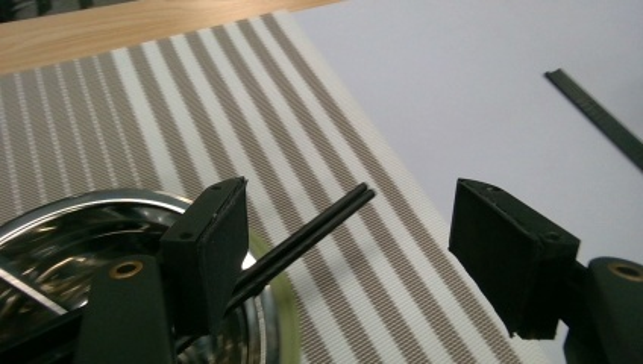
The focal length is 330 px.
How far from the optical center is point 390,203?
8.55 inches

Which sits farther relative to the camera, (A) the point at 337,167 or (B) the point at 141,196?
(A) the point at 337,167

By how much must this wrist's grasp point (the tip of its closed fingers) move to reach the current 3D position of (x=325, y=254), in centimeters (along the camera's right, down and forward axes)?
(-0.7, 3.5, 8.3)

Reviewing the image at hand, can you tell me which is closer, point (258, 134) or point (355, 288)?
point (355, 288)

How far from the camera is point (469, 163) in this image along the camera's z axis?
240 mm

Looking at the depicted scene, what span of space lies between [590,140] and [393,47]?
17.8 cm

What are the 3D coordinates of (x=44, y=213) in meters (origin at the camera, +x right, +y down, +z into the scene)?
(-0.118, 0.013, 0.139)

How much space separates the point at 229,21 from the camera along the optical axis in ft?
0.99

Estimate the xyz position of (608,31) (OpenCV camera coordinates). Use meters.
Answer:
(0.296, -0.156, 0.337)

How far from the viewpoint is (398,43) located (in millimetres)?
295

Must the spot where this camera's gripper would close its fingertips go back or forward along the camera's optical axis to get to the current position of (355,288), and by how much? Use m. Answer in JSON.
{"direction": "forward", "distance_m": 0.075}

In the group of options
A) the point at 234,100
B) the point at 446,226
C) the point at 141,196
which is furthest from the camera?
the point at 234,100

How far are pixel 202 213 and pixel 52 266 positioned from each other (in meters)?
0.12

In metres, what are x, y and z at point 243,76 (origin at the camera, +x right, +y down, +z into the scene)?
(-0.061, -0.083, 0.257)

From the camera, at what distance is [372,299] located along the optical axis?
18.7 centimetres

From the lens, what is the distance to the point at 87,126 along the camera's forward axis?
22.2 cm

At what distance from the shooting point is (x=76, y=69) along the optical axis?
0.24m

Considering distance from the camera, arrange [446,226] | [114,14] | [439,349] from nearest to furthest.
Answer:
[439,349] < [446,226] < [114,14]

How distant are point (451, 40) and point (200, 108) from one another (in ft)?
0.76

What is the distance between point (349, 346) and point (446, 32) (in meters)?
0.28

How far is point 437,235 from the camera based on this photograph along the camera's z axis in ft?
0.69

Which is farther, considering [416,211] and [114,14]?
[114,14]

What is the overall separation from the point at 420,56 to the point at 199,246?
278mm

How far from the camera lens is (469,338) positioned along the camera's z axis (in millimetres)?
182

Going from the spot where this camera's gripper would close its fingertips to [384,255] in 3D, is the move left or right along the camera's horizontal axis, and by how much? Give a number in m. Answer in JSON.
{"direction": "right", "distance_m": 0.028}

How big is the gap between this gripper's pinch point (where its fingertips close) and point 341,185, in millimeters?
107

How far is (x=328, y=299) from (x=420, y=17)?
10.88 inches
